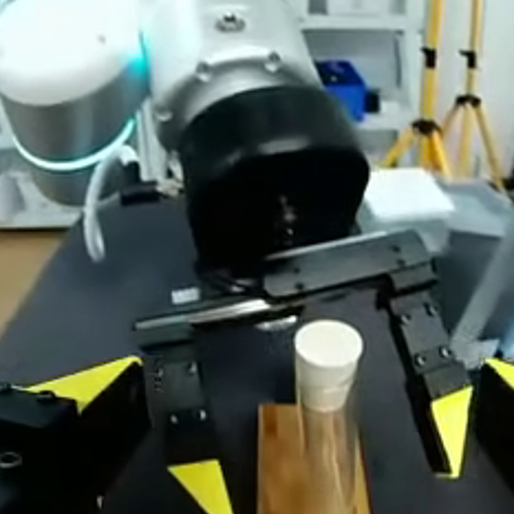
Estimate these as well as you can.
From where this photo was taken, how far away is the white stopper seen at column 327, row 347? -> Roughly 14.4 centimeters
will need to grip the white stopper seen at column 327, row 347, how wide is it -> Roughly 1.9 centimeters
